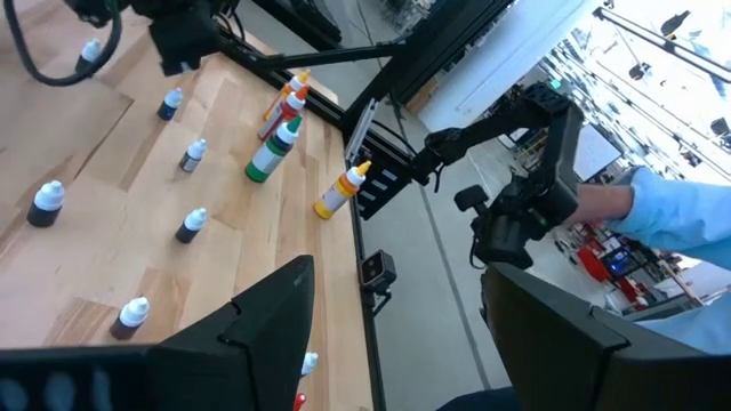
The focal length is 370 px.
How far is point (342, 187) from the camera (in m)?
0.531
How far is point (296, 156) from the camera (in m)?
0.611
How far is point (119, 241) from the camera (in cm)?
33.7
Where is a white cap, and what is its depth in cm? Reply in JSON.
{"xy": [133, 315], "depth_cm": 27.8}
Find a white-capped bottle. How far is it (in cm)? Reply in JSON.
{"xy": [43, 210], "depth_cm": 29.2}
